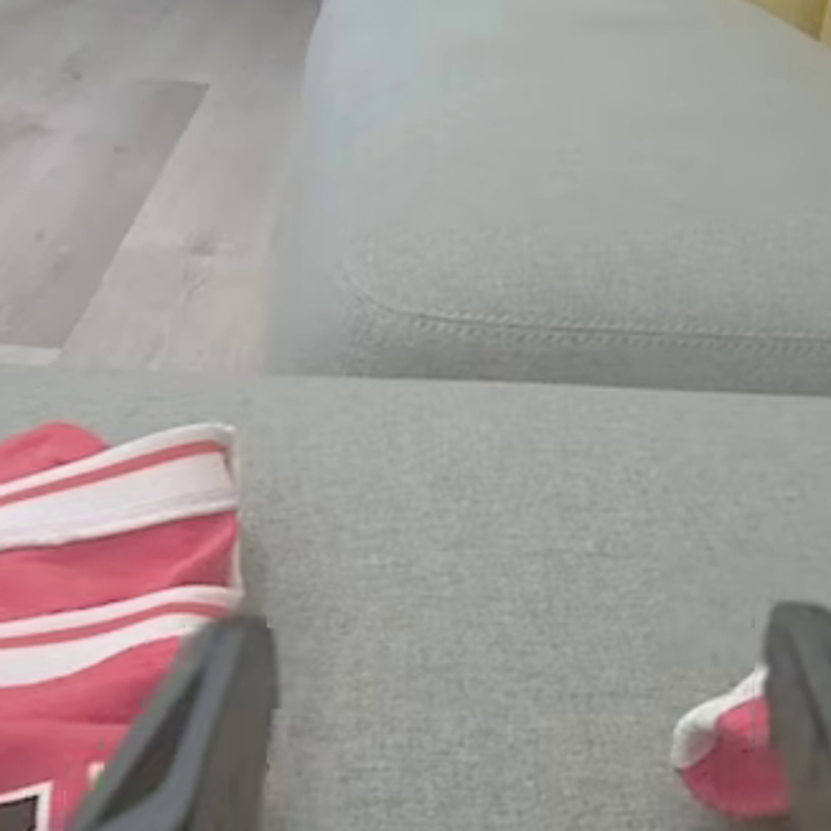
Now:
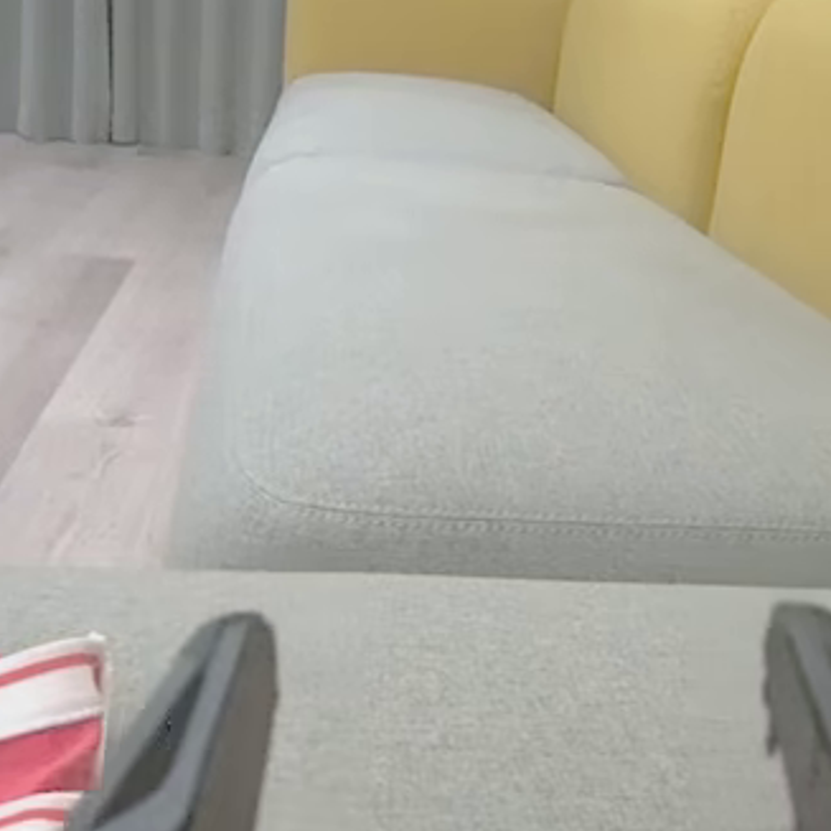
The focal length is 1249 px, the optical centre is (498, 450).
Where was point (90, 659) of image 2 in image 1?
[219, 448]
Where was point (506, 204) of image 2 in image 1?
[607, 8]
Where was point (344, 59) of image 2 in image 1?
out of view
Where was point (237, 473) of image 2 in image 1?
[342, 280]
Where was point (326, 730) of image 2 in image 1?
[472, 532]
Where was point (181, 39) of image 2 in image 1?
out of view
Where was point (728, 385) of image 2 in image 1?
out of view
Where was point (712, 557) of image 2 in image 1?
out of view
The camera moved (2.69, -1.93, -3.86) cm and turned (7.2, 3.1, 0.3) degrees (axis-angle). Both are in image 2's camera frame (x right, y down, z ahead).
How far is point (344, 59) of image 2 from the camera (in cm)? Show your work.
Same point in image 1: out of view, so can't triangulate
Depth ≈ 271.7 cm
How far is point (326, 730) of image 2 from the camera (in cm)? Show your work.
Same point in image 1: (472, 532)
Lens distortion: small
Without the rotation = (472, 532) rotated by (-7.2, -3.1, -0.3) degrees = (404, 693)
Parallax in x = 404 - 326 = 78 px
Pixels from centre = 404 - 498 = -94 px
Depth = (focal length · move right - pixels from centre · move ahead) / parallax = (1249 · 2.69 - (-94) · (-3.86)) / 78 = (3359.81 - 362.84) / 78 = 2996.97 / 78 = 38.4 cm
